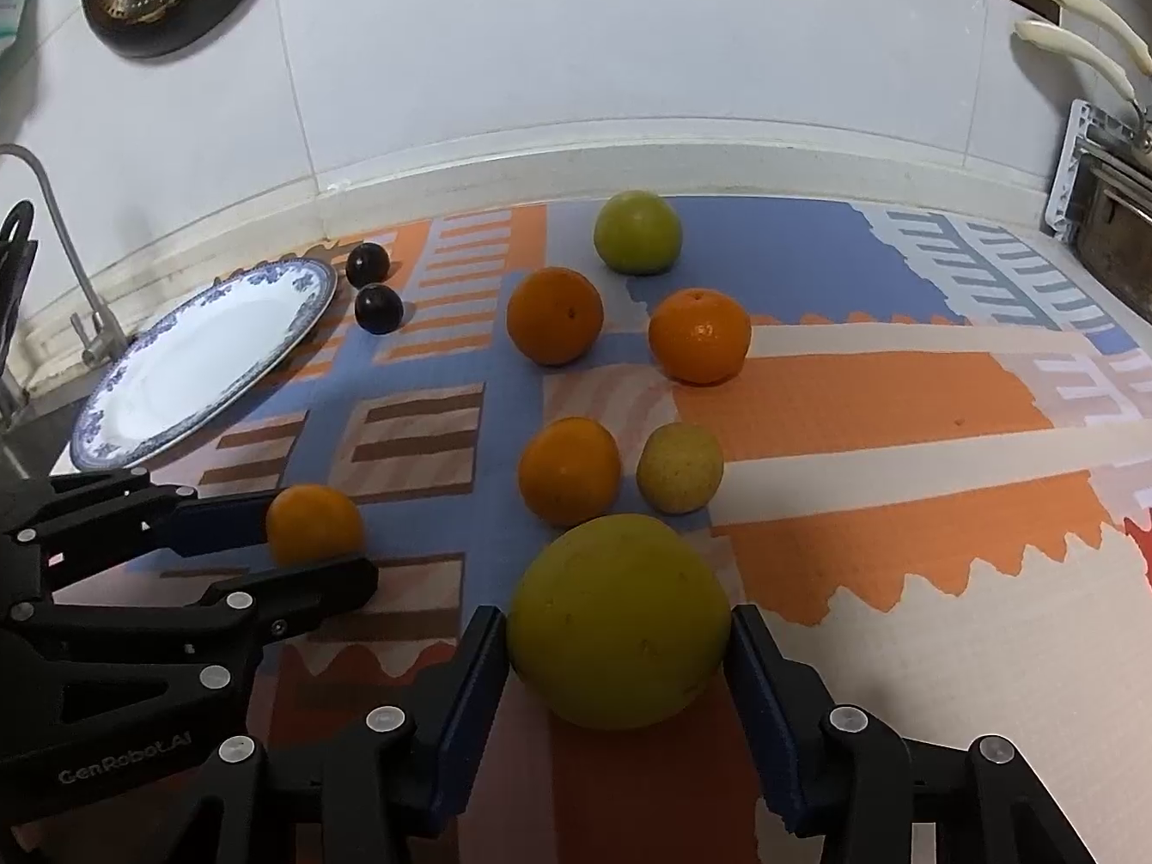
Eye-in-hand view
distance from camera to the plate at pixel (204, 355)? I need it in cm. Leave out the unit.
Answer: 25.9
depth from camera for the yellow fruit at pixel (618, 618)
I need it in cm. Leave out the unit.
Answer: 9.9
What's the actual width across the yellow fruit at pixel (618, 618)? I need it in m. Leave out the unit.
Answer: 0.045
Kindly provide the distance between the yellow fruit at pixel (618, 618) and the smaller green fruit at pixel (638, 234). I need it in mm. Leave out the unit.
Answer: 217
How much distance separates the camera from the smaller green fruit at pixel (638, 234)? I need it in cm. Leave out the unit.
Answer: 25.4
